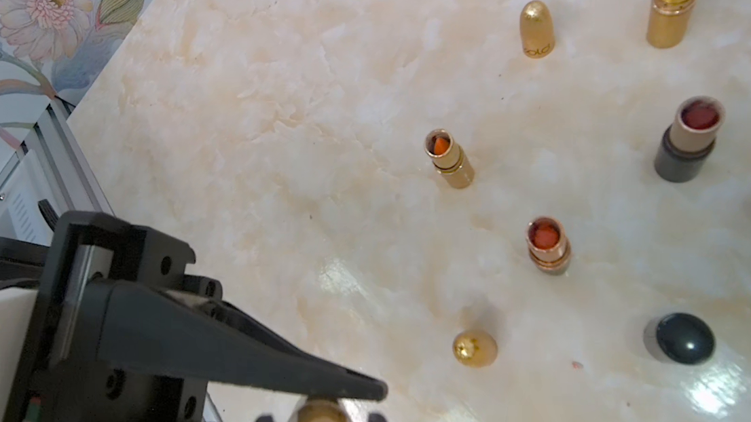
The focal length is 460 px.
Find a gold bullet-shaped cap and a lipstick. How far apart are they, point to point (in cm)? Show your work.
Gold bullet-shaped cap: pixel (535, 19), depth ≈ 27.3 cm
Lipstick: pixel (698, 121), depth ≈ 19.7 cm
Offset in the image plane ≈ 7.6 cm
Depth offset = 27.3 − 19.7 = 7.6 cm
Straight-line distance = √(offset in the image plane² + depth offset²) = √(7.6² + 7.6²) = 10.7 cm
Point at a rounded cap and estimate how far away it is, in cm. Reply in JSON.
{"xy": [684, 338], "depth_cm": 18.8}
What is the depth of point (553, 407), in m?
0.244
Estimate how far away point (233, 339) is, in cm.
12.1
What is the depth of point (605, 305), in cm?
24.5
